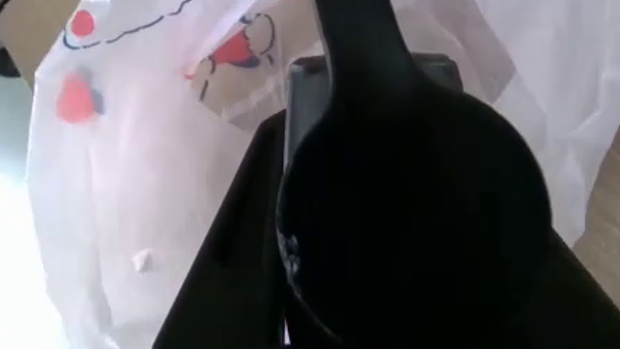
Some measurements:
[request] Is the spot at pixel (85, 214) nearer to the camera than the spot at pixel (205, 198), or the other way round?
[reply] The spot at pixel (85, 214).
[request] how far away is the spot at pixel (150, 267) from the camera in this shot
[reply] 9 inches.
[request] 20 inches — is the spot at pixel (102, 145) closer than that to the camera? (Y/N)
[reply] Y.
